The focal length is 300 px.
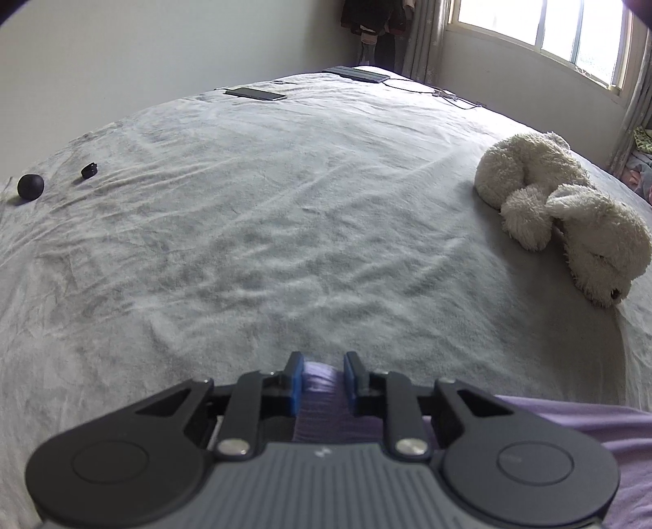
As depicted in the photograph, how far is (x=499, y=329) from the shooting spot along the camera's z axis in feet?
0.680

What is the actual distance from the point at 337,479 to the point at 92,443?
0.058 m

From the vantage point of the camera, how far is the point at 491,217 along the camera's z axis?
32.0 centimetres

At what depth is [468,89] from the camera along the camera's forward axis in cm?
168.9

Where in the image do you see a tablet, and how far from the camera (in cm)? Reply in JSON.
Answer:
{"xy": [359, 74], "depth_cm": 102.4}

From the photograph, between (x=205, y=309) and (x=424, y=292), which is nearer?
(x=205, y=309)

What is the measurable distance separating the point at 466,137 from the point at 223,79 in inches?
53.15

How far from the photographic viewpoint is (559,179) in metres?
0.273

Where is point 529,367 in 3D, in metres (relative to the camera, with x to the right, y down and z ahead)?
(0.155, 0.060, 0.184)

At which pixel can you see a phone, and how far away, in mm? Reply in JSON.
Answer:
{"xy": [257, 95], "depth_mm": 673}

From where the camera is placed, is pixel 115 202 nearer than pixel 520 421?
No

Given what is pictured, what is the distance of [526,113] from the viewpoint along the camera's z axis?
151.6cm

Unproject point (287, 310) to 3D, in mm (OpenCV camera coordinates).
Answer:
(-23, 16, 203)

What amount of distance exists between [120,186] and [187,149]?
0.121 meters

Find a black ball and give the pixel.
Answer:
[31, 187]

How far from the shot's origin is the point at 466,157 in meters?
0.454

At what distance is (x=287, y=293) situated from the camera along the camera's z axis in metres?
0.214

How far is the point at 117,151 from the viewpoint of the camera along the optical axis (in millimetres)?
402

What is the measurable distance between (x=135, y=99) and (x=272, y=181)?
50.19 inches

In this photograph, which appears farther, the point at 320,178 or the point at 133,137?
the point at 133,137

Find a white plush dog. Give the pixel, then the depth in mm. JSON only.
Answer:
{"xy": [562, 212], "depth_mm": 231}
